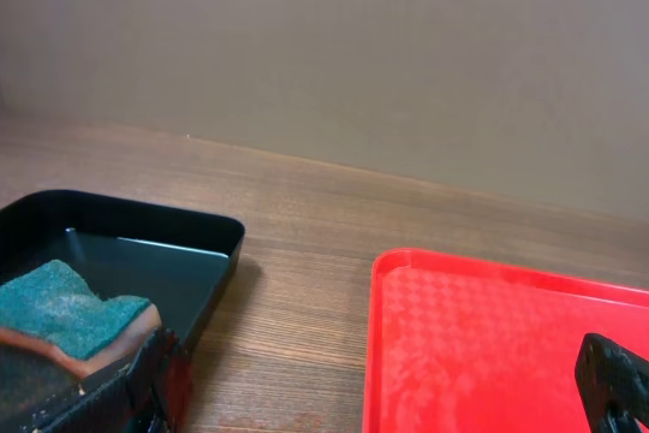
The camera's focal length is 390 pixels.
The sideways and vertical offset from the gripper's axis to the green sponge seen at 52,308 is 0.210 meters to the left and 0.088 meters down.
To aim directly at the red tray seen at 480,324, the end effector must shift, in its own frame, down.
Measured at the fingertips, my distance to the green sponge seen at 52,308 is 0.259 meters.
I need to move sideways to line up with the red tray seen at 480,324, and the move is 0.090 meters to the right.
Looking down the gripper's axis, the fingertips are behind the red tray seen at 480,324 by 0.211 meters.
